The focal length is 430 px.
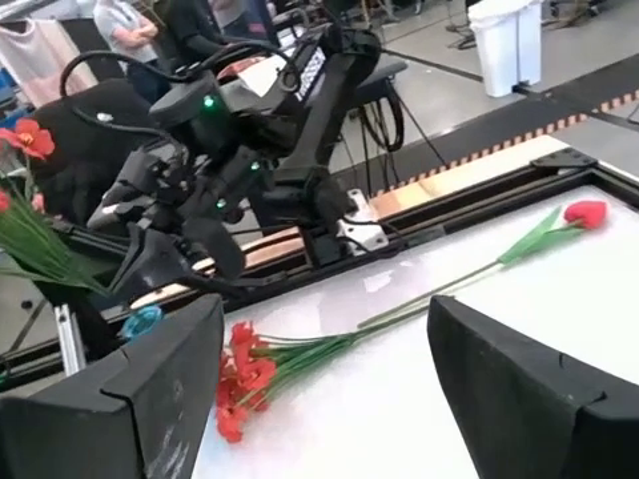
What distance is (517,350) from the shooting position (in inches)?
3.04

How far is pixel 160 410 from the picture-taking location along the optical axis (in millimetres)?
65

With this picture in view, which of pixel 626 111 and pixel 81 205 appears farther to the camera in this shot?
pixel 626 111

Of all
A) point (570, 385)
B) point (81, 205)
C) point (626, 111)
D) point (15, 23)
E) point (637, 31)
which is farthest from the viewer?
point (637, 31)

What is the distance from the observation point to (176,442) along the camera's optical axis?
2.85 inches

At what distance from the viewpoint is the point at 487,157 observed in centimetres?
74.8

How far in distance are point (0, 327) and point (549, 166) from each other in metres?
3.204

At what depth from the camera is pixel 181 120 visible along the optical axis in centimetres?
40.4

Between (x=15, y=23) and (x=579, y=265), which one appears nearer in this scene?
(x=579, y=265)

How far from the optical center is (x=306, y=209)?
1.831 feet

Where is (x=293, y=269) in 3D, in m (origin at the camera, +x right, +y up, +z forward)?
(-0.041, -0.046, 0.655)

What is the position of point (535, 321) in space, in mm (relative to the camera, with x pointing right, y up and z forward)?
(220, -84, 455)

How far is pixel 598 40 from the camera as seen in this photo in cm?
376.9

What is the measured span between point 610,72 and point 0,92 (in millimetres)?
5001

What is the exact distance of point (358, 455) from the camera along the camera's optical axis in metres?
0.390

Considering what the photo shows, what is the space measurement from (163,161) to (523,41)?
3560 mm

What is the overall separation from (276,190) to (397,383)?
26.0 cm
